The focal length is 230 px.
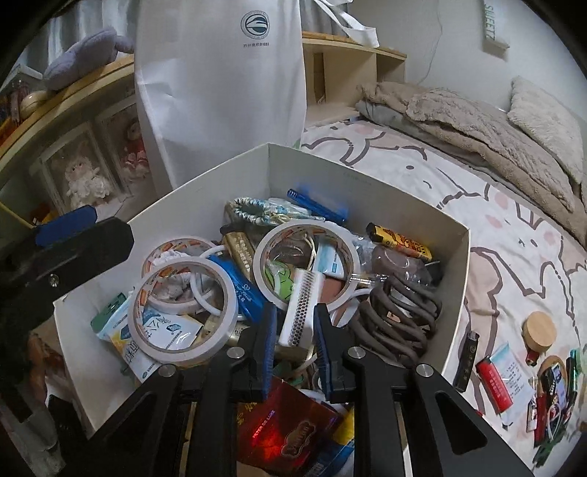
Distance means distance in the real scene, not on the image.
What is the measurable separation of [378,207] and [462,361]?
0.208 meters

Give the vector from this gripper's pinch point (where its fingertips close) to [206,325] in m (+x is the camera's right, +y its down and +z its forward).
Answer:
(-0.067, 0.017, 0.023)

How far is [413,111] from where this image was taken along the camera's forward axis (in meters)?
0.550

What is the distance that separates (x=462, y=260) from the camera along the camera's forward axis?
15.9cm

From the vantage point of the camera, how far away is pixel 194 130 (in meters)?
0.208

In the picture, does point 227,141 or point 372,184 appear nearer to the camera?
point 372,184

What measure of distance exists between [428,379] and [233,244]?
0.631 feet

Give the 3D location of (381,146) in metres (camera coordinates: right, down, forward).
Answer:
(0.227, -0.279, 0.523)

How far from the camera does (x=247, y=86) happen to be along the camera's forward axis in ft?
0.726

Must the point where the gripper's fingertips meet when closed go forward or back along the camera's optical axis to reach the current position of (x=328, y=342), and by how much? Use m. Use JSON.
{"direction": "back", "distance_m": 0.043}

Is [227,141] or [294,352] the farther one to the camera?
[227,141]

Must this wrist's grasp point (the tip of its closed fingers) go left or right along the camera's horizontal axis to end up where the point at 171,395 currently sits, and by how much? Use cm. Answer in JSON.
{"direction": "left", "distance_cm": 3.8}

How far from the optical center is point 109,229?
65mm

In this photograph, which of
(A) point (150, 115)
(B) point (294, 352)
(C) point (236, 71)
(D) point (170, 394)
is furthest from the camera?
(C) point (236, 71)

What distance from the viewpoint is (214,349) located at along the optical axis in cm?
13.3

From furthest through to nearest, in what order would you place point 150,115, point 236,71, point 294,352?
1. point 236,71
2. point 150,115
3. point 294,352

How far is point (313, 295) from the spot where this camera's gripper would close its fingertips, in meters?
0.032

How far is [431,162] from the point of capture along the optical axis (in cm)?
47.0

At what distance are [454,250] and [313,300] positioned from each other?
16.4 centimetres

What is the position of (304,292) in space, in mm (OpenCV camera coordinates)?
(6, 29, 160)

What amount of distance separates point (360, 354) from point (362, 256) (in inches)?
5.29

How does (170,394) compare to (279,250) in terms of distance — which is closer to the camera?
(170,394)

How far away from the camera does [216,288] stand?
188 millimetres

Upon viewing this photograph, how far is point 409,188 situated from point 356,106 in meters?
0.495

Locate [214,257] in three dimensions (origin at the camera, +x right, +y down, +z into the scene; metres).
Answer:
(-0.074, 0.004, 0.199)

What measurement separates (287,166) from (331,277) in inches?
6.29

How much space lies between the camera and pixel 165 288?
178 mm
